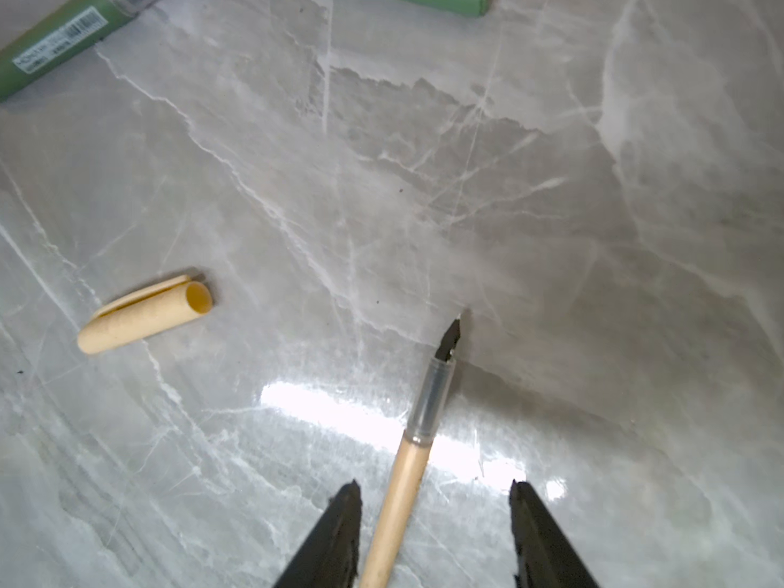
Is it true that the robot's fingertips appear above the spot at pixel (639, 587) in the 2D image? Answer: yes
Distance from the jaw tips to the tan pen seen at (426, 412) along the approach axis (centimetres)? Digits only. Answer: 3.8
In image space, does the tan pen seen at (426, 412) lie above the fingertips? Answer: yes
